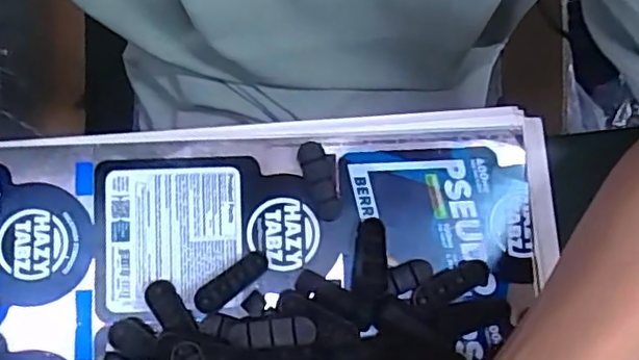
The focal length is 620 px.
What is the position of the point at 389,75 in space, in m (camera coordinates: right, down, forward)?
(0.059, -0.088, 0.523)

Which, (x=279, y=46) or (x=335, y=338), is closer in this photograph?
(x=335, y=338)

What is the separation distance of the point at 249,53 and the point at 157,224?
17.5 cm

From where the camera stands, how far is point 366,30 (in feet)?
1.54

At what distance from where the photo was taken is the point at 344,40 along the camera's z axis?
1.571 feet

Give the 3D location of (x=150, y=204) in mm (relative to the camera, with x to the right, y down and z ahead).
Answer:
(-101, 15, 372)

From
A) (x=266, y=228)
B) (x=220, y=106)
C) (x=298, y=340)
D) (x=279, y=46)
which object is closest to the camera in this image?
(x=298, y=340)

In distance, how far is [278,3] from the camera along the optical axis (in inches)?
17.34

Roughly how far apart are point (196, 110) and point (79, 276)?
0.22 metres

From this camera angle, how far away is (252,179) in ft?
1.24

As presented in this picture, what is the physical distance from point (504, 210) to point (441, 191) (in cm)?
4.1

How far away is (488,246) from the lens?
379 mm

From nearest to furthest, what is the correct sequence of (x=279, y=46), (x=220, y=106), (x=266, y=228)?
1. (x=266, y=228)
2. (x=279, y=46)
3. (x=220, y=106)

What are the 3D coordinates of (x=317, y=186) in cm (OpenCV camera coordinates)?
(-0.1, 0.4, 37.2)

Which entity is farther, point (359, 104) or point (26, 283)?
point (359, 104)

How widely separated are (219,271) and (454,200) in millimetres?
148

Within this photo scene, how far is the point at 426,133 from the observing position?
15.17 inches

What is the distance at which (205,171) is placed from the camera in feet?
1.24

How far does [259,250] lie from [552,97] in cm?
50.2

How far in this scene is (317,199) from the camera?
1.218 feet

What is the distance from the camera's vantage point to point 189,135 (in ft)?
1.25

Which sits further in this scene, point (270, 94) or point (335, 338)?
point (270, 94)

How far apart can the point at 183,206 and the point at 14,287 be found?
107 millimetres
